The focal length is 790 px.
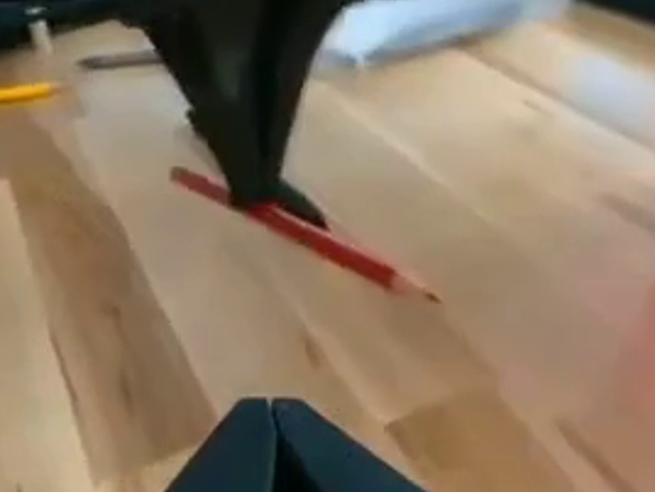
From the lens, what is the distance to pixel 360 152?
1.282 feet

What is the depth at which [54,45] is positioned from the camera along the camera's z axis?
0.574m

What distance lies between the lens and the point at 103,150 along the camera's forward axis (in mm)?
420

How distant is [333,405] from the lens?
0.833 ft

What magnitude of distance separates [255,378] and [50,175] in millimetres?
201

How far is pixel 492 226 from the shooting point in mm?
332

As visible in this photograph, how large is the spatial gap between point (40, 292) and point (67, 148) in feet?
0.446

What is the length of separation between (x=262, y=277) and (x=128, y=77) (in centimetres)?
24.8

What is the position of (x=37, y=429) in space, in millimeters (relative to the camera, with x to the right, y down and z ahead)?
(-97, 61, 251)

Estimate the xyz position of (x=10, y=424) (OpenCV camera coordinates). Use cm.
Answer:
(-10.7, 6.0, 25.3)

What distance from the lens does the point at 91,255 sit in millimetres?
336

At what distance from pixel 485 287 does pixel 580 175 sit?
89 millimetres

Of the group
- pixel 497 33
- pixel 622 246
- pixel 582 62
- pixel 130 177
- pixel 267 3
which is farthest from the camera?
pixel 497 33

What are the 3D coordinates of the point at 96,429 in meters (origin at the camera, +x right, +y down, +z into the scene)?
(-0.076, 0.060, 0.250)

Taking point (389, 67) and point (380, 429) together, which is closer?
point (380, 429)

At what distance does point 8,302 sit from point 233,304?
96 mm

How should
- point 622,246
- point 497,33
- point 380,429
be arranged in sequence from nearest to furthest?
point 380,429 → point 622,246 → point 497,33

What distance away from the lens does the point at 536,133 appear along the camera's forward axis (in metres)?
0.393

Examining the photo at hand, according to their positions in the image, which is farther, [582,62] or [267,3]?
[582,62]

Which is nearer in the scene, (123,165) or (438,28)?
(123,165)

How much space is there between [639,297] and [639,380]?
0.041 metres

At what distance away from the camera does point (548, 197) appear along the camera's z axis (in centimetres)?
34.6

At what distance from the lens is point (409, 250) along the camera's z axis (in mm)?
322
